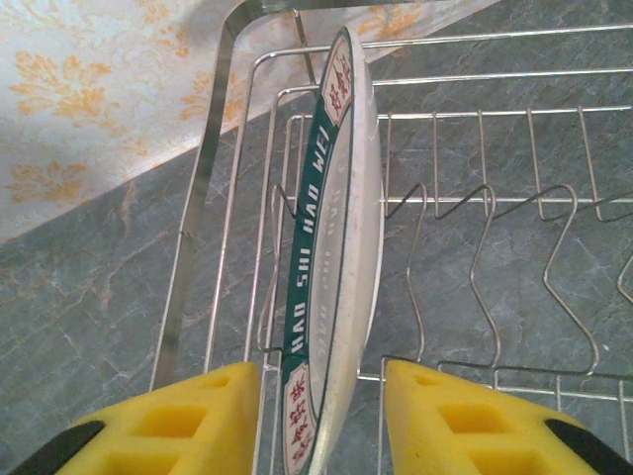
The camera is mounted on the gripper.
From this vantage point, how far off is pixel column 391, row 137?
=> I'd estimate 288 millimeters.
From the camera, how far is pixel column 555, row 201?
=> Somewhere near 252 millimeters.
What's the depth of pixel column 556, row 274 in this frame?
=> Approximately 243 millimeters.
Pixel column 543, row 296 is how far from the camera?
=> It's 240 millimeters away.
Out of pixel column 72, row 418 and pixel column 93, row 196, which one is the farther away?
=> Looks like pixel column 93, row 196.
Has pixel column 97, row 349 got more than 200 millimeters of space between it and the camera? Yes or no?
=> Yes
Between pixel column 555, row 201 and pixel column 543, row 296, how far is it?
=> approx 64 millimeters
